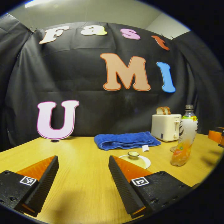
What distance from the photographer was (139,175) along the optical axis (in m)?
0.086

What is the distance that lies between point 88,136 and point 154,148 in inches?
19.93

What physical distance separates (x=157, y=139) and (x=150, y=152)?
0.966ft

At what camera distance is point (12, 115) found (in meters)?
0.544

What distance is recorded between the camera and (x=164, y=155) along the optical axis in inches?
15.51

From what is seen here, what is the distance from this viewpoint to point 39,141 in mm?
500

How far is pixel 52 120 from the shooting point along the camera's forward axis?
69.1 cm

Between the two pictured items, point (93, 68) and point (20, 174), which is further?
point (93, 68)

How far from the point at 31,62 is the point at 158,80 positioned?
1.258m

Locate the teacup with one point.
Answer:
[133,154]

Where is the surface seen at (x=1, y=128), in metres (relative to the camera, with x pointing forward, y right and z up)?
(0.431, -0.899, -0.163)

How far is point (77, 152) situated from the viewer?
0.423m

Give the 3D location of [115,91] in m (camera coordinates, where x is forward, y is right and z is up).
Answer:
(0.776, 0.033, 0.178)

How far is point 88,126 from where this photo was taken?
754 mm

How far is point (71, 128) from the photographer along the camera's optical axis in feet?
2.188

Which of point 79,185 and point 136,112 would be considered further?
point 136,112

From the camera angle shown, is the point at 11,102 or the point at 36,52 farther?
the point at 36,52

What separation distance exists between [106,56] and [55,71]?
0.464 metres

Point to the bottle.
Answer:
(184, 136)
